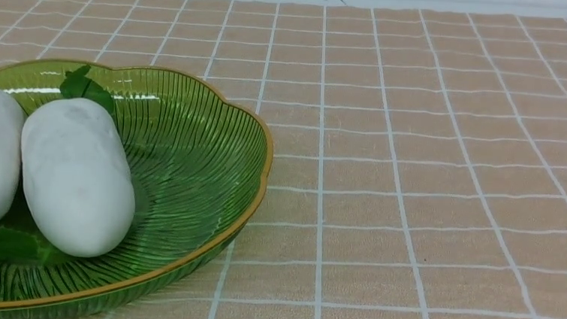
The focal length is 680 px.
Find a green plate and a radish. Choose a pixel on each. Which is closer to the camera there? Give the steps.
Green plate: at (196, 138), depth ~ 42.8 cm
Radish: at (76, 172), depth ~ 32.9 cm
Depths: 32.9 < 42.8
Answer: radish
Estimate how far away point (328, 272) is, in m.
0.346
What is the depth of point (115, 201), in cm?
33.3
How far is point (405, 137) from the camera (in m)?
0.467
